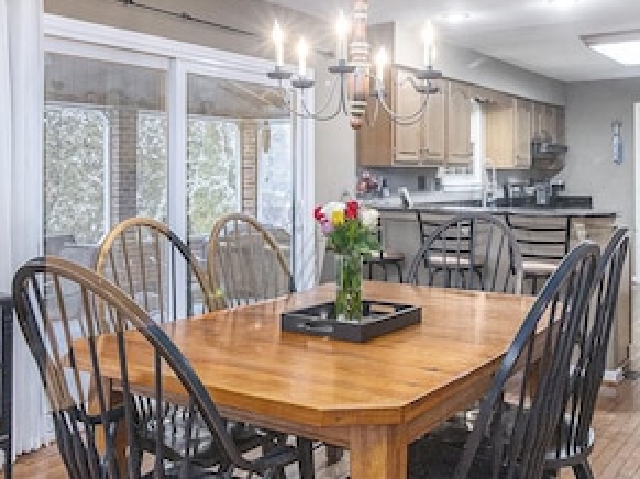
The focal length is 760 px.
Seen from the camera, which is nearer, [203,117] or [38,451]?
[38,451]

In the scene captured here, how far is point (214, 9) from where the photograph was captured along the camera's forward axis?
14.5ft

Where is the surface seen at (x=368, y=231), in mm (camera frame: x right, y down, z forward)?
(141, -26, 2274)

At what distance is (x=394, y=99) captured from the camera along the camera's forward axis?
5571 mm

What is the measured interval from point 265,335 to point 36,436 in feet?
5.77

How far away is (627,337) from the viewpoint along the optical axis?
16.3 feet

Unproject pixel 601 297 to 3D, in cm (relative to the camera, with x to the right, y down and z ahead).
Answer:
(79, 16, 221)

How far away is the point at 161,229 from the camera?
2713mm

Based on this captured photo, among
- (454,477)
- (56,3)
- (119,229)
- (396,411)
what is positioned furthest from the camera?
(56,3)

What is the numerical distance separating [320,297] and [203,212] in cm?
171

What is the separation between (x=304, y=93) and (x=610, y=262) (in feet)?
10.3

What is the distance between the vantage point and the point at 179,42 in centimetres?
415

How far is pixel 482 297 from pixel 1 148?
2072mm

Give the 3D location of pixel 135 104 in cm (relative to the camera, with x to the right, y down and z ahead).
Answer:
(-99, -73, 401)

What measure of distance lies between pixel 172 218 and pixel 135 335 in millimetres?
2064

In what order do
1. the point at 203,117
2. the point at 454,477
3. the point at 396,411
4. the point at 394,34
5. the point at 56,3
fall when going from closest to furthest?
the point at 396,411
the point at 454,477
the point at 56,3
the point at 203,117
the point at 394,34

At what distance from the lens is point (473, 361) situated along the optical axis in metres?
1.98

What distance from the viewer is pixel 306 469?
248cm

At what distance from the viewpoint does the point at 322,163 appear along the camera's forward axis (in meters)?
5.29

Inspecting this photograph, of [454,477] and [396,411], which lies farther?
[454,477]

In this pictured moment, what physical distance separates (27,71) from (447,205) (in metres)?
4.21

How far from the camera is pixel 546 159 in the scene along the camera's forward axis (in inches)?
343

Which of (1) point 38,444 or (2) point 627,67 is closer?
(1) point 38,444
